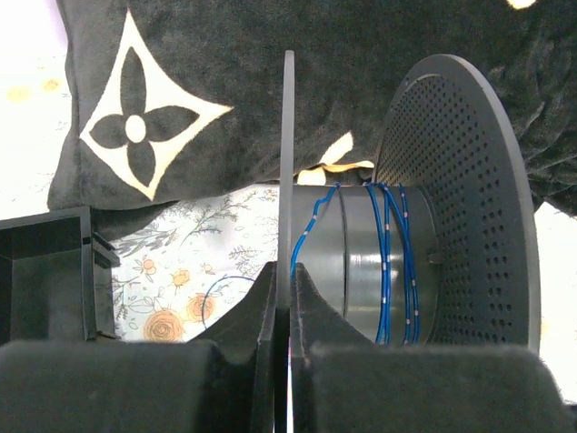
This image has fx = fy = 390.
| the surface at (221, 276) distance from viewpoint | 422mm |
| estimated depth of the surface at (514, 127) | 392mm |
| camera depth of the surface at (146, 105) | 327mm |
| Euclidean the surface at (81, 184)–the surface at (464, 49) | 375mm |
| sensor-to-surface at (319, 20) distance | 306mm |
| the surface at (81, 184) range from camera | 383mm |
